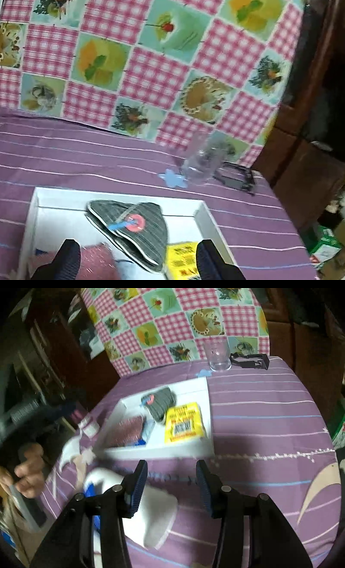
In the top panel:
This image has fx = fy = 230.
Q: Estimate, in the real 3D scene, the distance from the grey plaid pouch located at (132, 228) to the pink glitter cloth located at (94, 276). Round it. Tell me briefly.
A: Close to 8 cm.
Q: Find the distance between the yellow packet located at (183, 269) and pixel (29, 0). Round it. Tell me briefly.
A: It's about 59 cm.
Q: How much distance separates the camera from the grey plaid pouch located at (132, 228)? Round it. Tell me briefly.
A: Somewhere near 27 cm.
